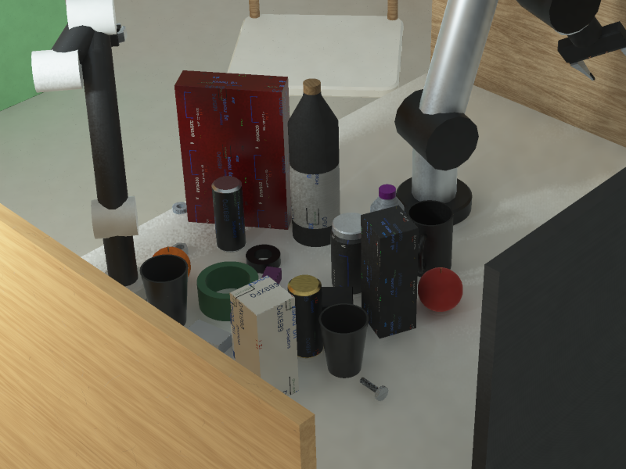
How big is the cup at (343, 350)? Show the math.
Real size ≈ 11.6 cm
Endpoints: (343, 303), (343, 377)
Size in pixels = 377 - 303 = 74 px
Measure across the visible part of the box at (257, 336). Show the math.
Real size ≈ 9.7 cm
Endpoints: (233, 338), (296, 334)
Size in pixels = √((296 - 233)² + (338 - 334)²) = 63 px
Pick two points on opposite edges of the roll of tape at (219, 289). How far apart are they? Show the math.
Real size ≈ 11.0 cm
Endpoints: (203, 313), (238, 262)
Size in pixels = √((238 - 203)² + (313 - 262)²) = 62 px
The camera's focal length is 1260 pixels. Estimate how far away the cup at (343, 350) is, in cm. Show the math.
Distance = focal length × real size / size in pixels = 1260 × 11.6 / 74 = 197.5 cm
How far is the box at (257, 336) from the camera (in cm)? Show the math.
Distance = focal length × real size / size in pixels = 1260 × 9.7 / 63 = 194.0 cm
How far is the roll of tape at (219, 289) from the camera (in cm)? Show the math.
Distance = focal length × real size / size in pixels = 1260 × 11.0 / 62 = 223.5 cm
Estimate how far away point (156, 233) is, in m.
2.326
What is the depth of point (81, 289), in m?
1.356
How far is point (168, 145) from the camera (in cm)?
382.6
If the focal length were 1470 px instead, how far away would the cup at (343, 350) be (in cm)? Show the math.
Distance = focal length × real size / size in pixels = 1470 × 11.6 / 74 = 230.4 cm
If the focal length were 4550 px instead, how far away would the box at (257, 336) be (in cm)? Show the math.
Distance = focal length × real size / size in pixels = 4550 × 9.7 / 63 = 700.6 cm
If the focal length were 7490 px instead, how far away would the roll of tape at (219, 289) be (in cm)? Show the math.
Distance = focal length × real size / size in pixels = 7490 × 11.0 / 62 = 1328.9 cm
